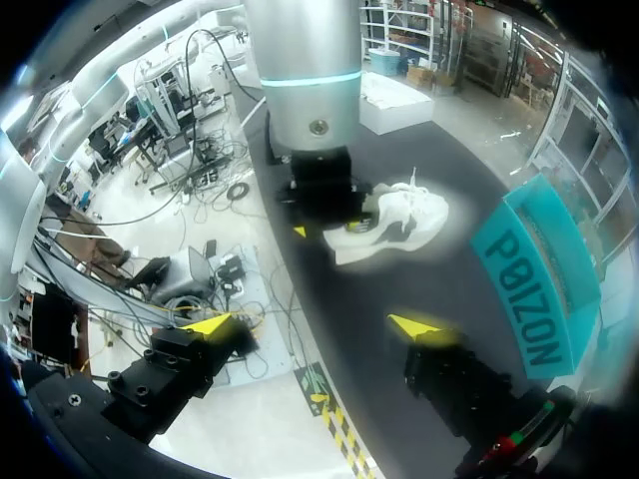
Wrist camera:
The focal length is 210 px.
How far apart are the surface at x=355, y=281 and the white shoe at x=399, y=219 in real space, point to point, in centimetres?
14.4 cm or so.

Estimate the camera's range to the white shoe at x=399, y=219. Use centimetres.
34.0 cm from the camera.

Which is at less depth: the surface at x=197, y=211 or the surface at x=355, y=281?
The surface at x=355, y=281, it seems.

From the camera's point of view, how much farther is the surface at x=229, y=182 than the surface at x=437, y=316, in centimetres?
by 138.0 cm

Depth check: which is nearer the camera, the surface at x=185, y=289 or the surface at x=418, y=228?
The surface at x=418, y=228 is the nearer one.

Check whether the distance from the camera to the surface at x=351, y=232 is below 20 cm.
No

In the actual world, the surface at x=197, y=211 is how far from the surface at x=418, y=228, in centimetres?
~174.6 cm

